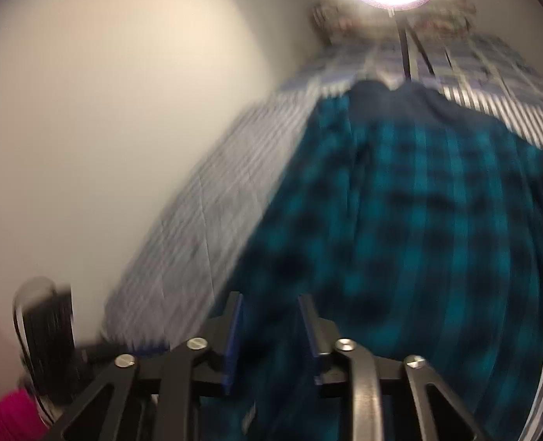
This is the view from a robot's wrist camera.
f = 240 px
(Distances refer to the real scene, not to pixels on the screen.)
Going straight from point <315, 194> to point <129, 203> covers 39.2 centimetres.
Comparing how far point <416, 190> and point <224, 73> are from the camera, the nearer is point <416, 190>.
Between point <401, 233> and point <129, 203>, the one more in the foreground is point <401, 233>.
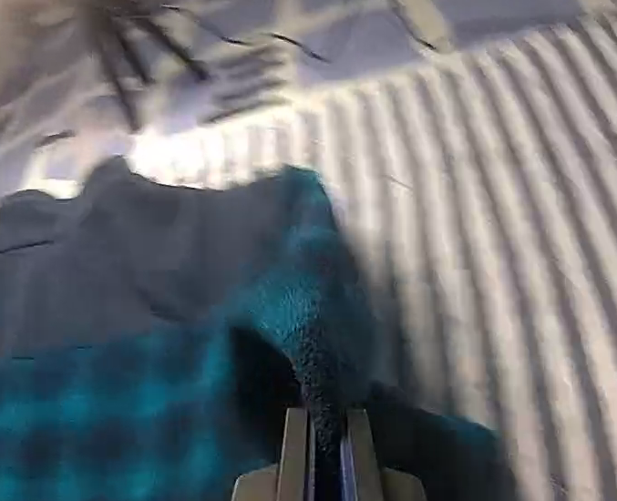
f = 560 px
Going straight from point <609, 231> to point <543, 422> covers 12.0 centimetres.
Comparing how far point <137, 459> and point <291, 134> are from the camera, the nearer is point <137, 459>.
Between point <543, 422> and point <252, 67>, the one more in the foreground is point <543, 422>.
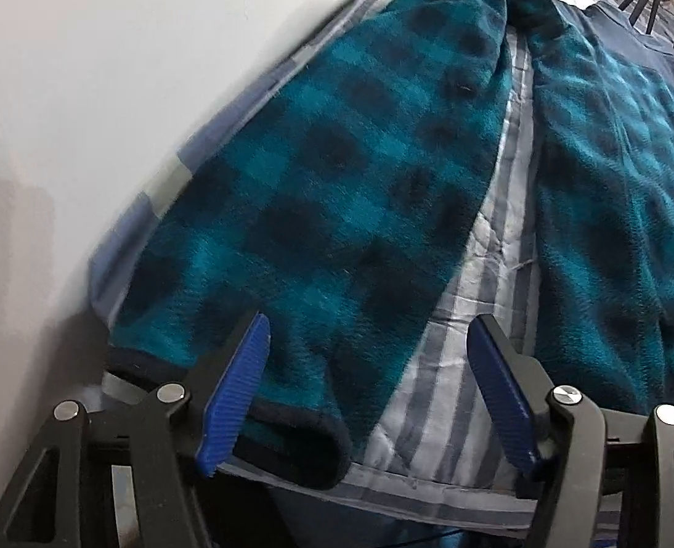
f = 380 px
Going straight from point <322, 437> to point <190, 297> covers 7.5 centimetres.
Comparing how far point <133, 94> and point <240, 378> are from the camera, the nearer is point <240, 378>.
Between point <447, 65> and point <322, 437>, the one more in the foreground is point <322, 437>.
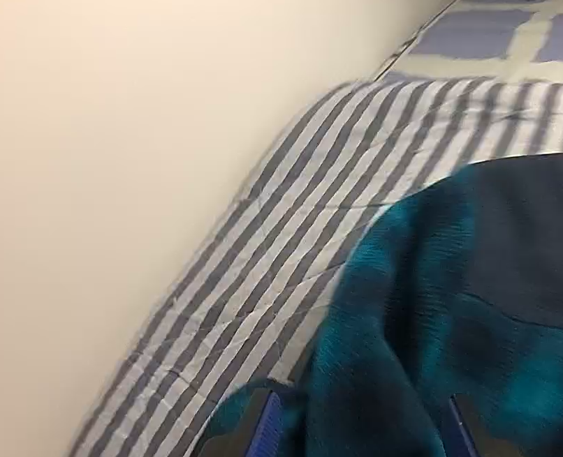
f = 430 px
Going straight from point <332, 287> to point <223, 98> covers 18.3 centimetres.
Comparing how far point <159, 74> and point <357, 158> are from the camera, the nearer is point <159, 74>.
Between point <255, 166> and point <490, 321>, the one more in the foreground is point <490, 321>.
